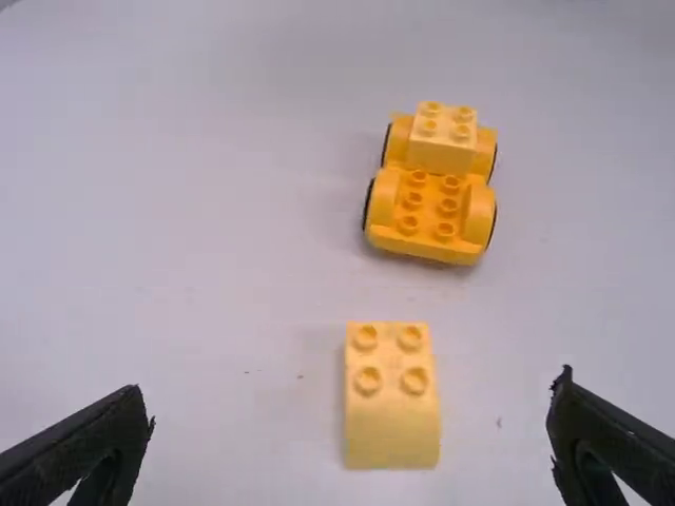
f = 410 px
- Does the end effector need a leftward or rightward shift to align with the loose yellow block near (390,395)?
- Right.
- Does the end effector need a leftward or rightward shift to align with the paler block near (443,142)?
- Right.
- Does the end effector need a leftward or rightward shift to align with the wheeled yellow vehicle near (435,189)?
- Right.
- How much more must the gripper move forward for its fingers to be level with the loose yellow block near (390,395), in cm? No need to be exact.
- 4 cm.
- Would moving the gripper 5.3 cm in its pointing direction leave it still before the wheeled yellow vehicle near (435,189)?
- Yes.
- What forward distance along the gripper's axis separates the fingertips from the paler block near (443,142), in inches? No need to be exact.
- 5 in.
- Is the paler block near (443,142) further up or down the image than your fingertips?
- Up.
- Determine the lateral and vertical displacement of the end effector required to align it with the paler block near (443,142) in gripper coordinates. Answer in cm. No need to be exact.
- Right 5 cm / up 3 cm.
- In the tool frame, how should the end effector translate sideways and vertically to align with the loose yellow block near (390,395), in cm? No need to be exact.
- Right 2 cm / down 4 cm.
